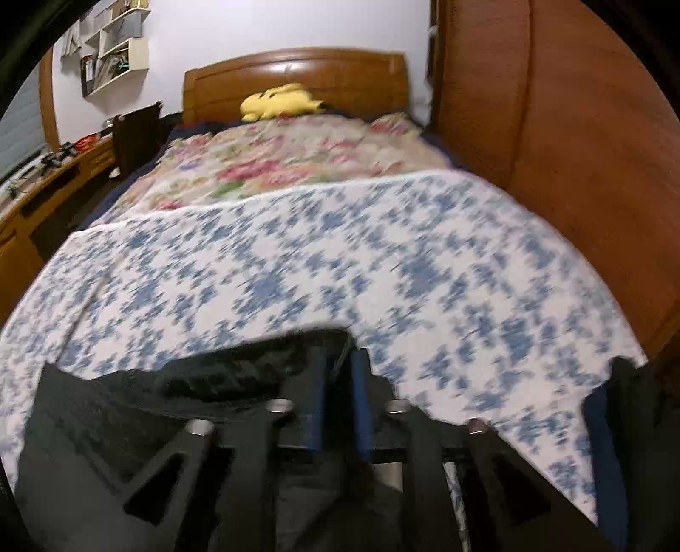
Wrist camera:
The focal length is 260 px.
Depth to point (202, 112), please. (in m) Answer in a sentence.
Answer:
The depth of point (202, 112) is 1.21 m.
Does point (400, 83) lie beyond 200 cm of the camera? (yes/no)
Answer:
No
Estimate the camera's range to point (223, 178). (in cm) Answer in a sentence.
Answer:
Point (223, 178) has a depth from the camera of 71 cm.
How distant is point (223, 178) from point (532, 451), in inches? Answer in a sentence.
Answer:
The segment joining point (532, 451) and point (223, 178) has a length of 36 in.
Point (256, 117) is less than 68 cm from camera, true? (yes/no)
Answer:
No
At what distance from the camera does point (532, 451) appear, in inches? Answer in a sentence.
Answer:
Along the camera's viewing axis, point (532, 451) is 7 in out.
